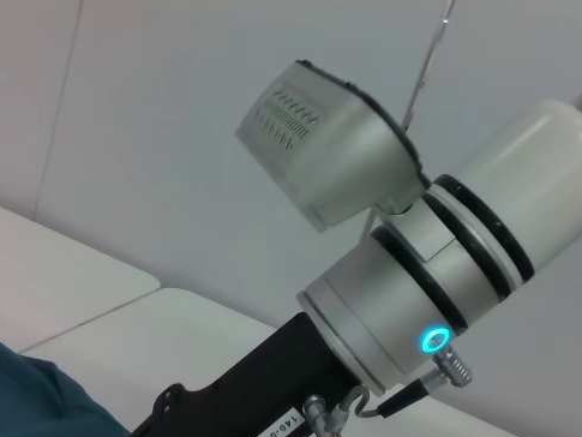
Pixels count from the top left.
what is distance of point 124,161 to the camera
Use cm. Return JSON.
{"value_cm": 83.3}
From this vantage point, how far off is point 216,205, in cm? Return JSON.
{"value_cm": 80.5}
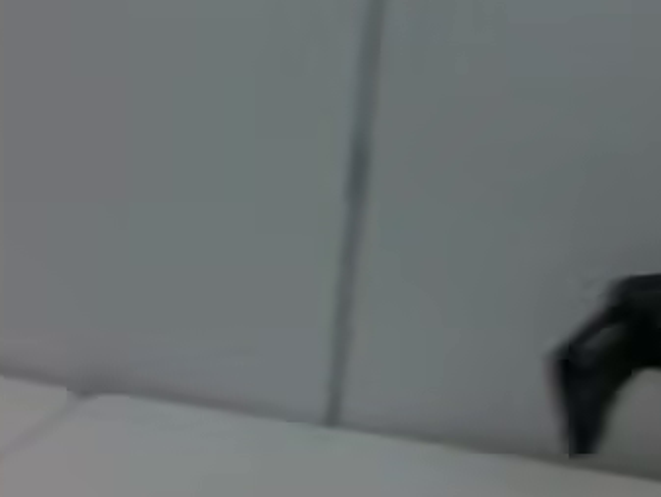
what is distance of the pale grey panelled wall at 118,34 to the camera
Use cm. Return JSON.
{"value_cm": 85.7}
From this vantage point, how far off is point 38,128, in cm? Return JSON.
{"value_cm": 88.9}
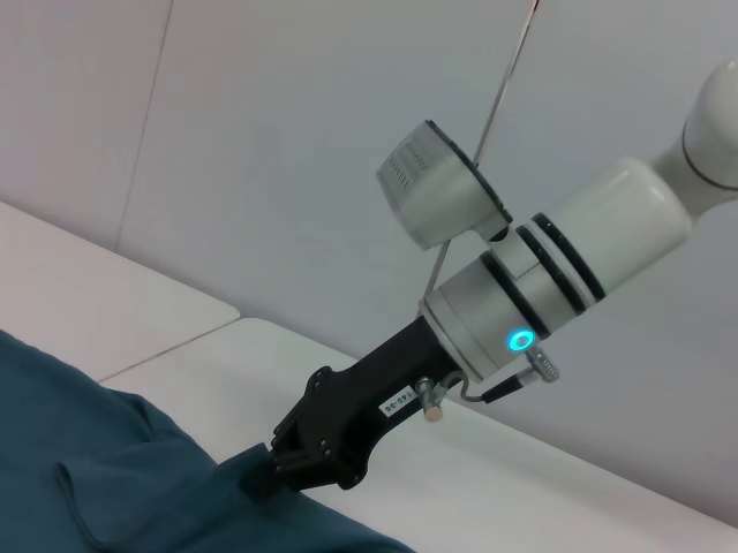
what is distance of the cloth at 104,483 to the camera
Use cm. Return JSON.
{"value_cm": 44.6}
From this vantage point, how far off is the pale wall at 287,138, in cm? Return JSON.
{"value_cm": 78.1}
